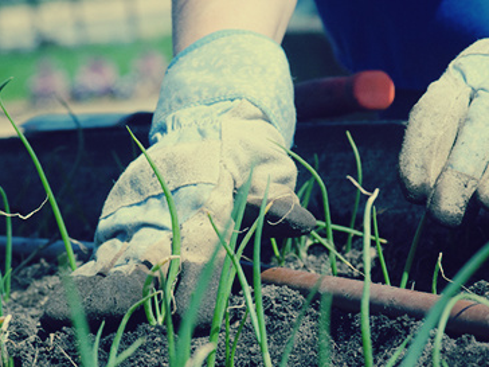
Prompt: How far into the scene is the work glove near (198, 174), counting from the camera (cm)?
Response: 56.0cm.

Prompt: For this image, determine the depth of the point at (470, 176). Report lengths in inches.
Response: 22.1in.

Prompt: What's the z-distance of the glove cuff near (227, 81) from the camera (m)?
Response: 0.630m.

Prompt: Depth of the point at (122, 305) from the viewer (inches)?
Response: 19.6in.

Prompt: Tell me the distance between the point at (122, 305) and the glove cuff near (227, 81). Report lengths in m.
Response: 0.213m.

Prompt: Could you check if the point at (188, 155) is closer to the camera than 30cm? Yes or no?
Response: No.

